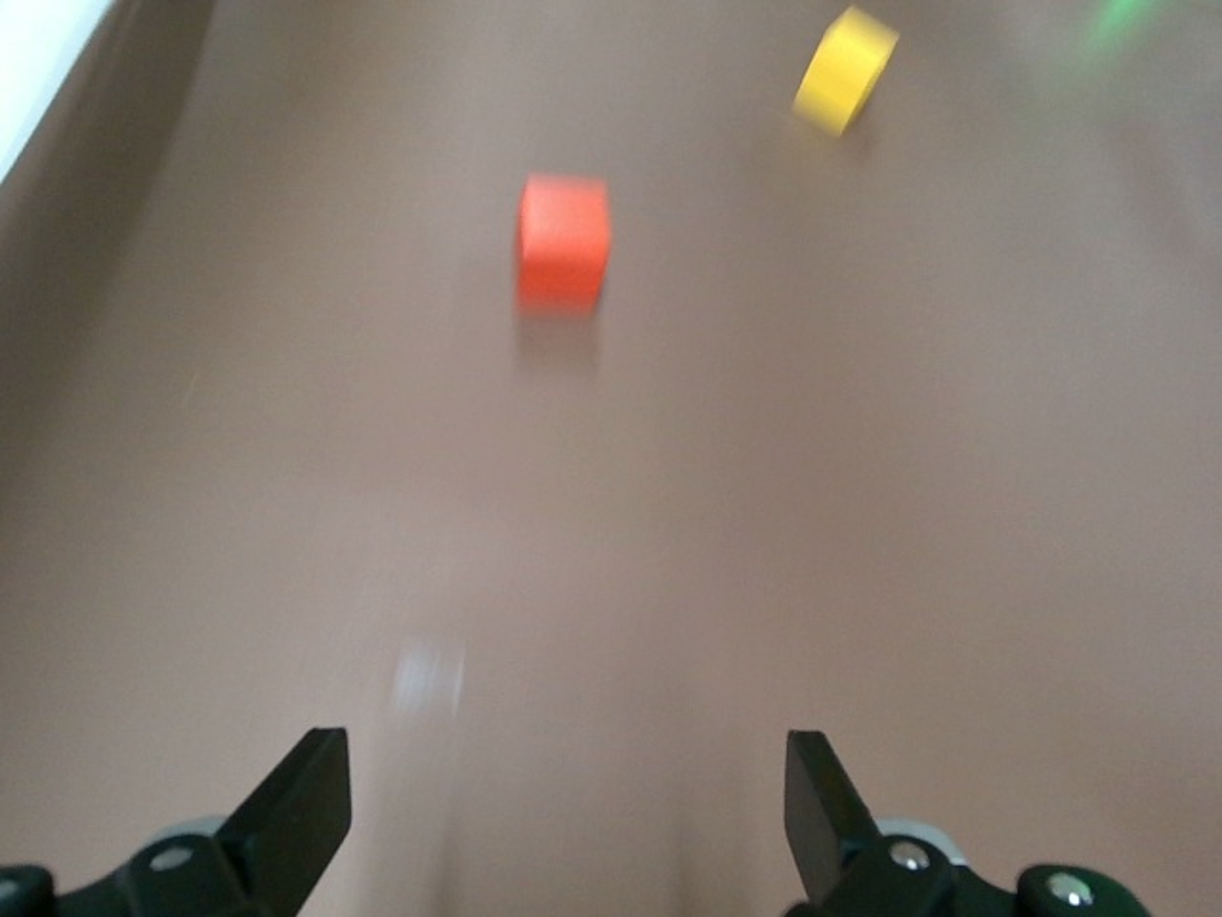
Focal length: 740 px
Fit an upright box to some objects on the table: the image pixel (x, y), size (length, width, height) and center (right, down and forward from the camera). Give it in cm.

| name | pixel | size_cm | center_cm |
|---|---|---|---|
| red cube | [564, 230] | [6.0, 5.2, 5.0] | [-3.2, -12.7, 44.9] |

